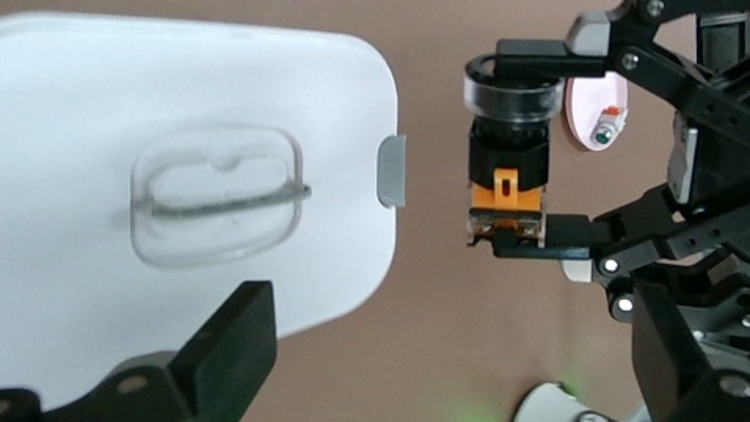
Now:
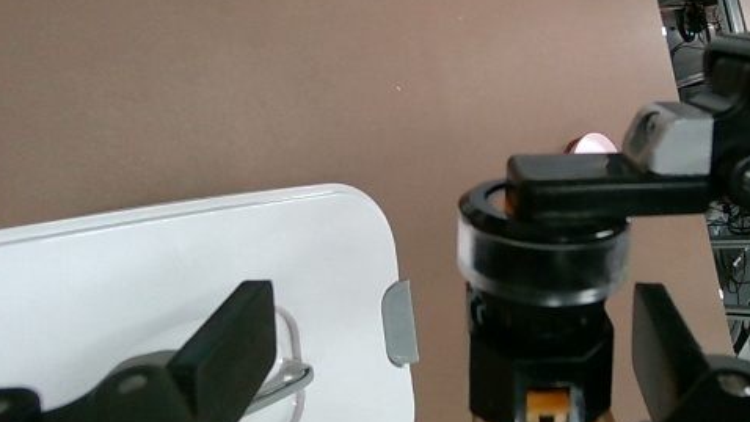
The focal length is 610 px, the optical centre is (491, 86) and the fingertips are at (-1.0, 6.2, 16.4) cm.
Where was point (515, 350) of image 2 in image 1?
[491, 145]
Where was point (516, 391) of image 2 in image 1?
[491, 167]
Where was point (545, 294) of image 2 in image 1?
[508, 115]
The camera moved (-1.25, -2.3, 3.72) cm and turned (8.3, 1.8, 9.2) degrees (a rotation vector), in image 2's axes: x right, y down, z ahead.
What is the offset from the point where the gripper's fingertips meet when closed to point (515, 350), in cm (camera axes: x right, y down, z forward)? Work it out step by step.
Same point in image 1: (491, 145)
Lens distortion: small
Corrected for the turn = (491, 145) rotated by (-8.3, -1.8, -9.2) degrees = (489, 237)
Shift in y = 237 - 350 = -113 px
Pixels from centre = 237 - 86 = 151 px
Depth = (focal length * move down - pixels from centre * move ahead) / shift = (610 * (-2.3) - 151 * 3.72) / (-113) = (-1403 - 561.72) / (-113) = -1964.72 / (-113) = 17.4 cm
Right of the camera = (x - centre x) * depth / focal length = (515 - 491) * 17.4 / 610 = 0.7 cm
Down from the camera = (y - centre y) * depth / focal length = (350 - 86) * 17.4 / 610 = 7.5 cm
From the fingertips = (right, down, depth) - fingertips = (0.7, 7.5, 17.4) - (-1.0, 6.2, 16.4) = (1.7, 1.3, 1.0) cm
Between the fingers? maybe
